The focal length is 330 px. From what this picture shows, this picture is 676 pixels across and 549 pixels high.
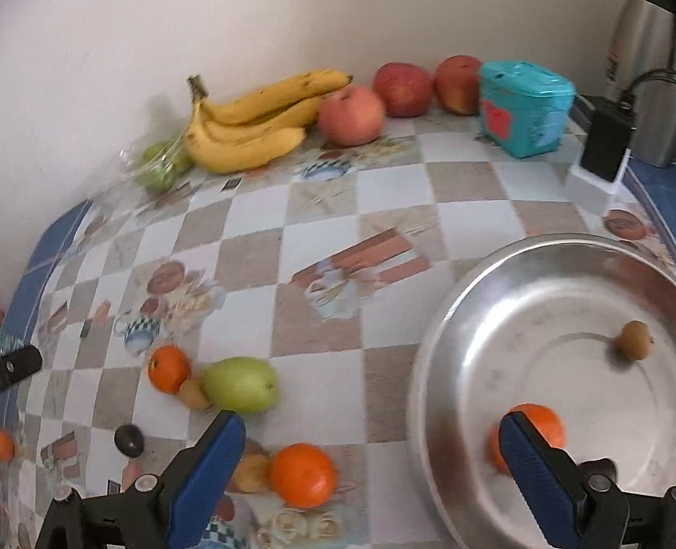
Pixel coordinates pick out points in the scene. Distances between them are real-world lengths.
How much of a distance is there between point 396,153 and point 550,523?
0.331m

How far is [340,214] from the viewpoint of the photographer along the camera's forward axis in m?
0.287

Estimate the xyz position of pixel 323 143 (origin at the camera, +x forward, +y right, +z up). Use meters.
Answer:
(0.373, -0.020, 0.156)

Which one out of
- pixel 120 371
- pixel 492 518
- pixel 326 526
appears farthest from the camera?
pixel 120 371

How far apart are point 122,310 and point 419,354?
0.307 m

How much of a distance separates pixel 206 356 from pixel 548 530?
245 millimetres

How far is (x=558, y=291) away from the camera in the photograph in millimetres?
192

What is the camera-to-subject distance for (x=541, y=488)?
0.063 metres

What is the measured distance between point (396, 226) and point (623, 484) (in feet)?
0.832

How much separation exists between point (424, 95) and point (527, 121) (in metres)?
0.135

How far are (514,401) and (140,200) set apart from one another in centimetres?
52.1

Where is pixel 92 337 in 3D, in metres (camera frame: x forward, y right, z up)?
(0.294, -0.280, -0.058)

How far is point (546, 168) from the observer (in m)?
0.274

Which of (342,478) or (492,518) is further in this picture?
(342,478)

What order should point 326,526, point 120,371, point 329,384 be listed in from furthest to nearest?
point 120,371, point 329,384, point 326,526

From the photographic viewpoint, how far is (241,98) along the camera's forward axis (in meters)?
0.372

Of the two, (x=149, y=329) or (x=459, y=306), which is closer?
(x=459, y=306)

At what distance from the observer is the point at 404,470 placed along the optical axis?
160 millimetres

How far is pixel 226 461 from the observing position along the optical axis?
8.8 cm

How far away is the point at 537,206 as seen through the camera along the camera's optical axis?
24.6cm

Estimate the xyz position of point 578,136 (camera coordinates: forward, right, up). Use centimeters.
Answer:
(29.9, 28.0, 18.2)

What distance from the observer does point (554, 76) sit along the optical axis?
22.8 centimetres

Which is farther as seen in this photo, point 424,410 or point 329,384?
point 329,384
